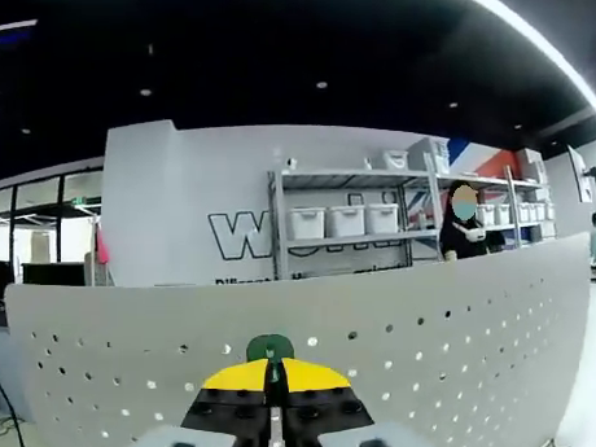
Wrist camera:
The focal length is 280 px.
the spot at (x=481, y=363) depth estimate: 0.17 m
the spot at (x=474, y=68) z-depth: 2.24 m
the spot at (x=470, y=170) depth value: 3.39 m
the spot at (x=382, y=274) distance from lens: 0.17 m
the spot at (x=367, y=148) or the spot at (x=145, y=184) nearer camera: the spot at (x=145, y=184)
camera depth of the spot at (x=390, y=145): 3.12 m
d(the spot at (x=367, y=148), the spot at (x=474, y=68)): 1.70 m
